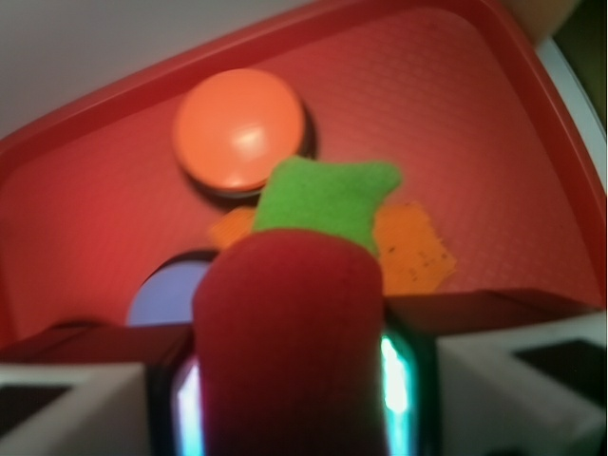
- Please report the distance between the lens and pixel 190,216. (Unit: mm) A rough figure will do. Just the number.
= 210
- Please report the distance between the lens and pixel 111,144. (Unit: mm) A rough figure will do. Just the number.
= 223
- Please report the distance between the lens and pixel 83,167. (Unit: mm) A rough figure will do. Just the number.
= 223
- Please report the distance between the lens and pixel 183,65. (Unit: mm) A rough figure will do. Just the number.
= 212
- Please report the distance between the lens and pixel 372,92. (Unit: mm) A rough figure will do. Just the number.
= 208
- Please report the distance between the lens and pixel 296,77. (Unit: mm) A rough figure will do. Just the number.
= 214
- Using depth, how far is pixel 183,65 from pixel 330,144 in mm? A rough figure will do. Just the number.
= 116
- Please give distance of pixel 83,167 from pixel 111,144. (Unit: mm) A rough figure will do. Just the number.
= 27
